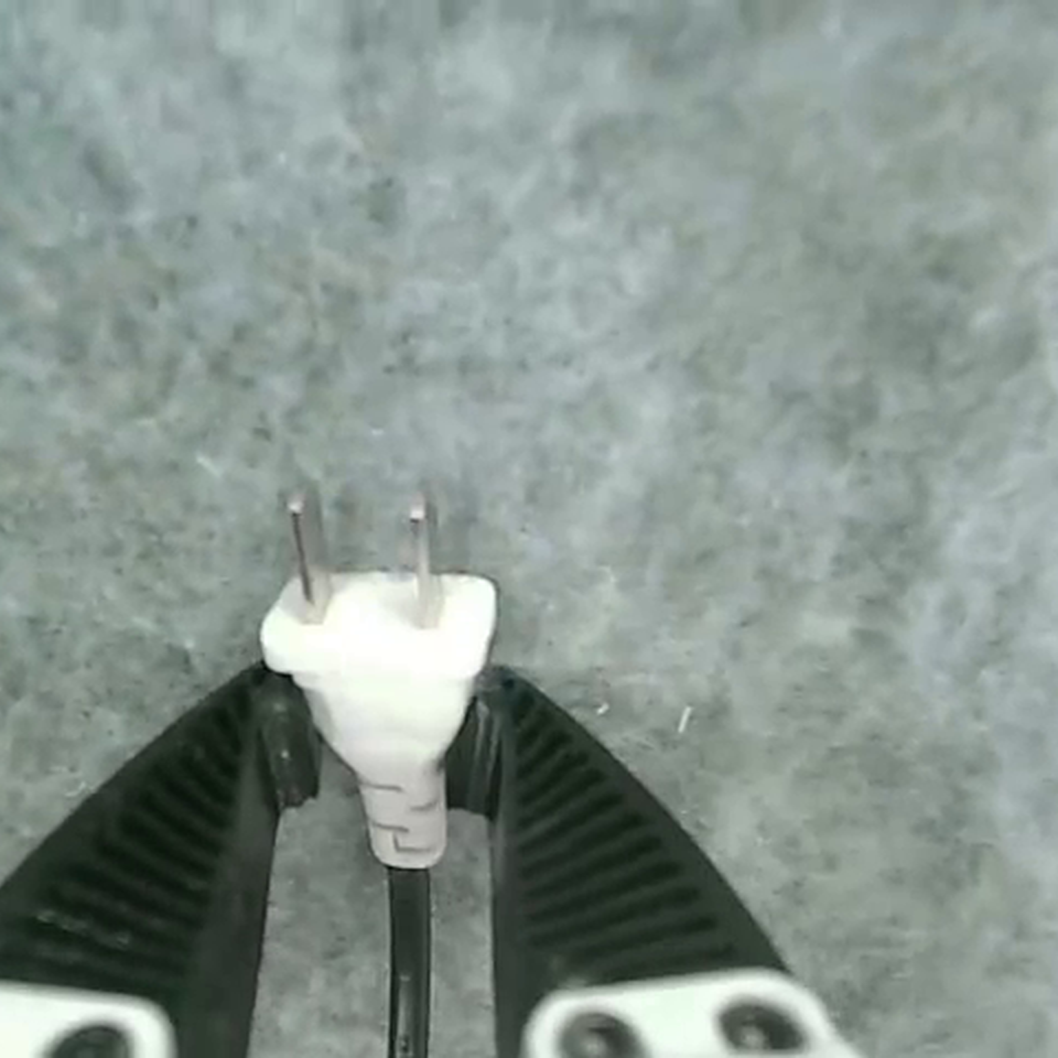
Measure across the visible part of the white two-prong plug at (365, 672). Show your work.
Physical span ≈ 2.3 cm
Endpoints: (263, 650), (470, 696)
Apparent span = √((470 - 263)² + (696 - 650)²) = 212 px
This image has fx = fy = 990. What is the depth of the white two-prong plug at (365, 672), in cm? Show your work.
Depth = focal length · physical span / apparent span = 990 · 2.3 / 212 = 10.7 cm
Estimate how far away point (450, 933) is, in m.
0.135
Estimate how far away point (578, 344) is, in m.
0.100
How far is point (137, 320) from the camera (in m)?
0.099
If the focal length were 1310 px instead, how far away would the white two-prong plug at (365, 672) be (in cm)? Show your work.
Depth = focal length · physical span / apparent span = 1310 · 2.3 / 212 = 14.2 cm
